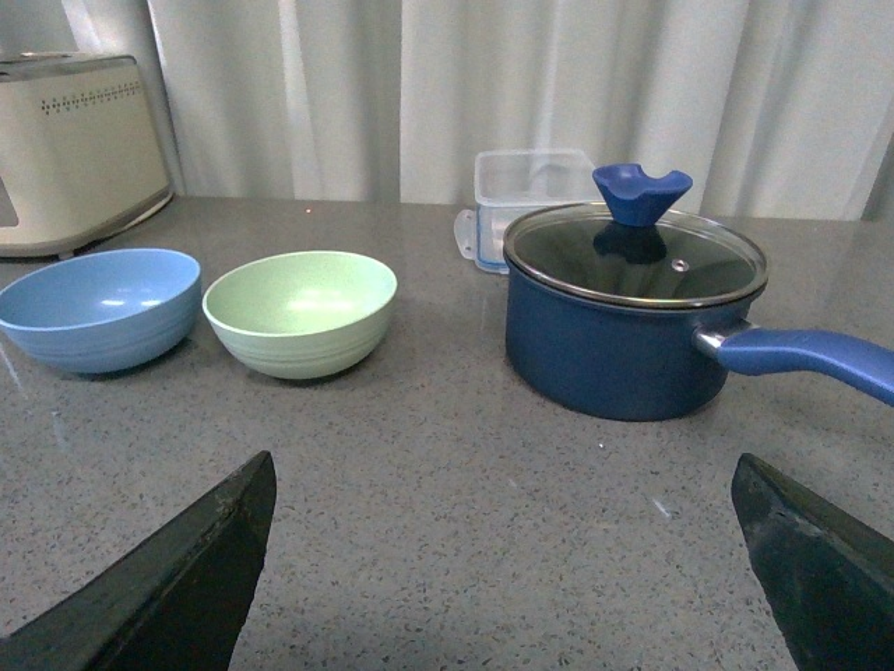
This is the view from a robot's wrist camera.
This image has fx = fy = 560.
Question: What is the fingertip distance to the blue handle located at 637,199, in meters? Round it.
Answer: 0.28 m.

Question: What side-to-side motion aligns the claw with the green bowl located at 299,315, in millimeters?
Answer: Left: 126 mm.

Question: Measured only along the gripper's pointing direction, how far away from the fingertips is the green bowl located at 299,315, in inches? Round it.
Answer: 12 in.

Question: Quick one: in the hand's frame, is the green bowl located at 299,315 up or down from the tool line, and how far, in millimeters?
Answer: Down: 132 mm.

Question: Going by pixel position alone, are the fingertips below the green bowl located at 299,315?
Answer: Yes.

